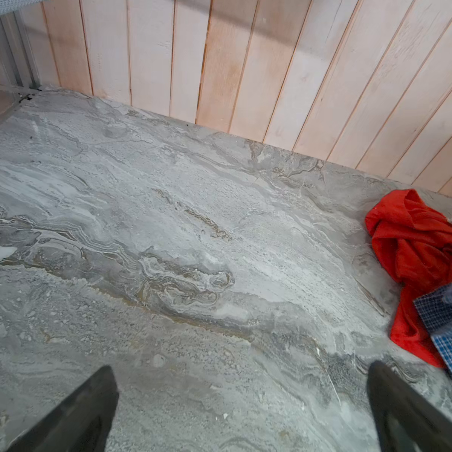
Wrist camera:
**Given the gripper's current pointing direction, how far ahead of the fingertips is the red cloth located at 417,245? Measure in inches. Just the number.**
9.5

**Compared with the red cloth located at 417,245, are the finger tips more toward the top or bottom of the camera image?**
bottom

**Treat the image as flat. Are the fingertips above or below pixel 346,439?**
above

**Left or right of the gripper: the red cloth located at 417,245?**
right

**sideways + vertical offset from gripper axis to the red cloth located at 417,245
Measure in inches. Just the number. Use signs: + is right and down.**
9.7, 3.3

